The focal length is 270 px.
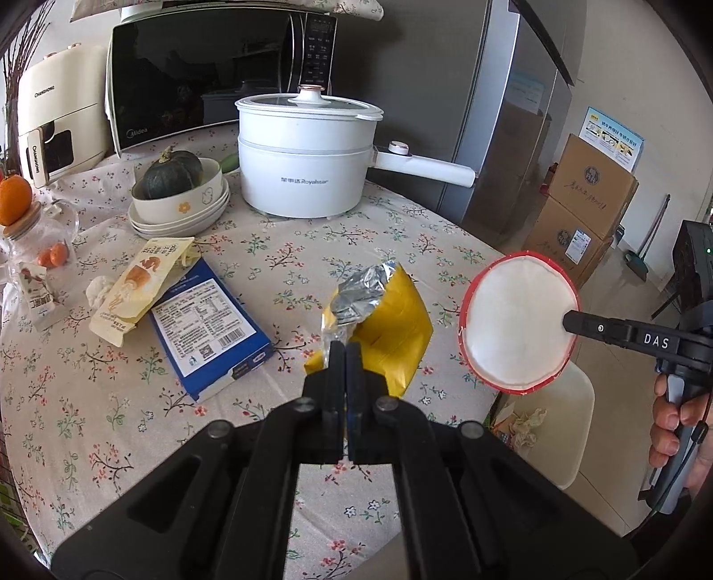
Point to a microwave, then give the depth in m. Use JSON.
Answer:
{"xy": [201, 76], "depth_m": 0.335}

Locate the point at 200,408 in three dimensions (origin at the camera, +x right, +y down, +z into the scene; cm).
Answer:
(-12.6, 11.2, 19.7)

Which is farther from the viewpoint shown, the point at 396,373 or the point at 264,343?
the point at 264,343

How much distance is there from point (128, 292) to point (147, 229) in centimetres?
12.4

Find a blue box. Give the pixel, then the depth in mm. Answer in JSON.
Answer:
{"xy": [210, 330], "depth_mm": 229}

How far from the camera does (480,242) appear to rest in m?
0.451

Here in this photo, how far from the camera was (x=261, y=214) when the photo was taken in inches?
16.70

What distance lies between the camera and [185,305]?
0.801 feet

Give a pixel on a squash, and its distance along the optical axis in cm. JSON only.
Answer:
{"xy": [172, 176], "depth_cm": 30.5}

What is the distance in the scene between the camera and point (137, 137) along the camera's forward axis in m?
0.323

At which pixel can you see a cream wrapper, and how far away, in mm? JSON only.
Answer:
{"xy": [143, 285], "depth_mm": 229}

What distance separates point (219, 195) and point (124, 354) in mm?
261

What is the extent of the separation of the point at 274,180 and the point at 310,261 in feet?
0.422

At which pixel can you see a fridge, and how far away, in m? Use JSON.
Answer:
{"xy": [490, 111], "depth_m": 0.408}

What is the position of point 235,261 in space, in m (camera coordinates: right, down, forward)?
(-0.141, -0.025, 0.334)

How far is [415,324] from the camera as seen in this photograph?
0.153 metres

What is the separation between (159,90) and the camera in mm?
300

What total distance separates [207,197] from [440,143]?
0.493 meters

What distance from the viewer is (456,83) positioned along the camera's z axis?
43.2 cm

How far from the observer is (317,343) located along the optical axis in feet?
0.867

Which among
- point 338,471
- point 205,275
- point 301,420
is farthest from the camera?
point 205,275

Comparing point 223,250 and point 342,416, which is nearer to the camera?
point 342,416

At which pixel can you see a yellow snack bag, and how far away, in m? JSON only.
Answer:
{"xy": [392, 330], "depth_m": 0.149}
